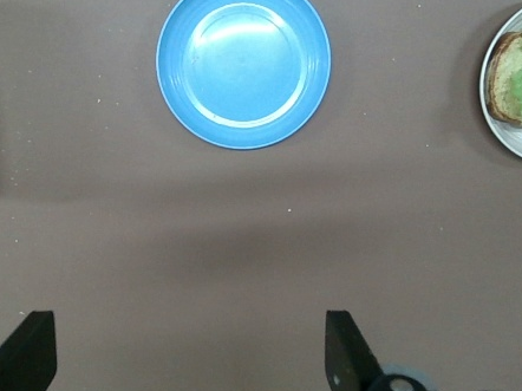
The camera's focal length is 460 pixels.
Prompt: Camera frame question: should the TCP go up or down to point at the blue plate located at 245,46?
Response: up

